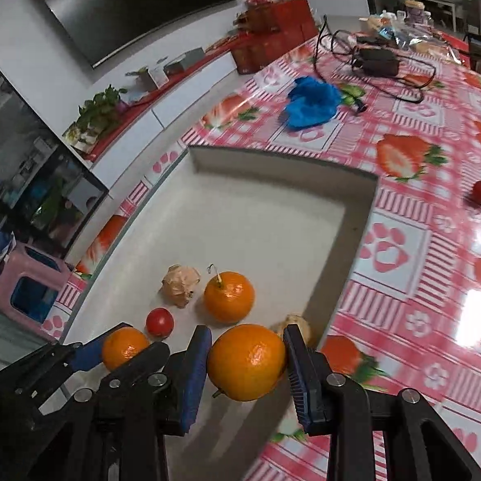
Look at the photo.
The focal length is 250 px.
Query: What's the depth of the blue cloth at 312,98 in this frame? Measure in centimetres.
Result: 27.4 cm
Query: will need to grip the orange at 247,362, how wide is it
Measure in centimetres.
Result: 3.3 cm
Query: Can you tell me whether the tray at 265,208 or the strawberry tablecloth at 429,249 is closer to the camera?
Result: the strawberry tablecloth
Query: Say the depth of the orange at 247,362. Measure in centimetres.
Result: 9.9 cm
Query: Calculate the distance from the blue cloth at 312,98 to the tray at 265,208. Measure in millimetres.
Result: 193 mm
